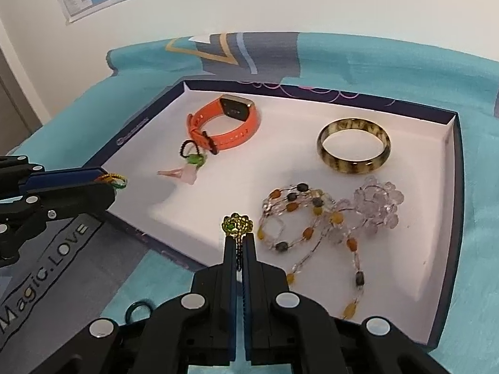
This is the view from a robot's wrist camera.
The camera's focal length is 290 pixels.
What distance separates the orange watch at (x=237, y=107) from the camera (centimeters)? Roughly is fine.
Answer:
28 cm
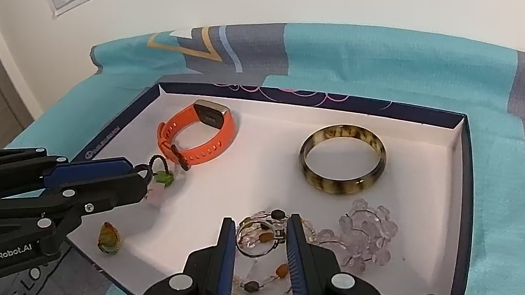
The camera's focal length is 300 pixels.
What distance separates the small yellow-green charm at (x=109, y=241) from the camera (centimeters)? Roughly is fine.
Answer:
19 cm
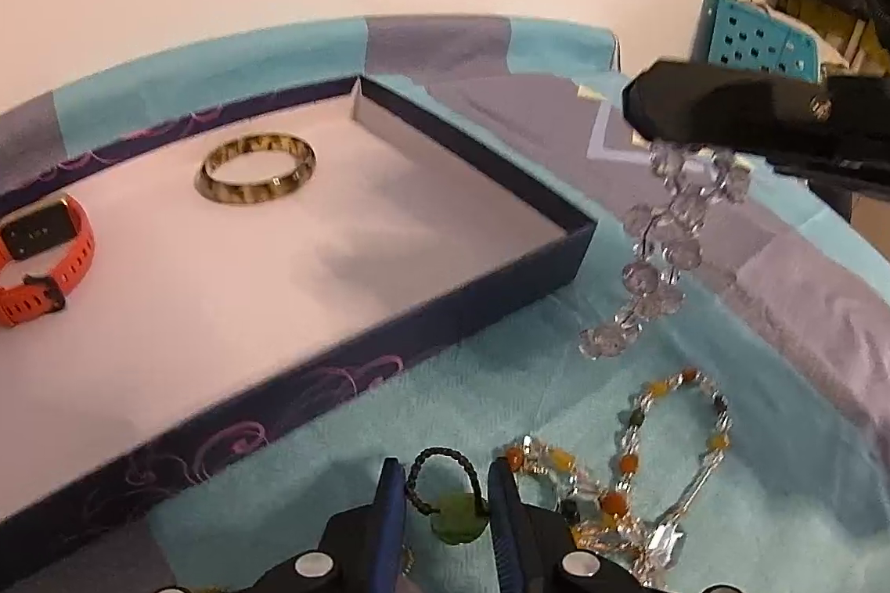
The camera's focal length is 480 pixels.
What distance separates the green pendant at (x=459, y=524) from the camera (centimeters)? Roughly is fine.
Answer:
12 cm
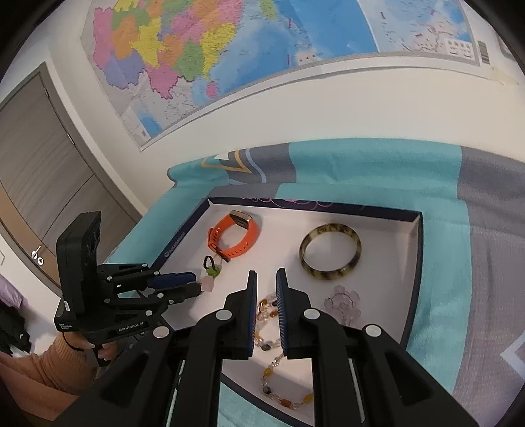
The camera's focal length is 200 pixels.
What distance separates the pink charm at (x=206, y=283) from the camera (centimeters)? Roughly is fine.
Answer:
23 cm
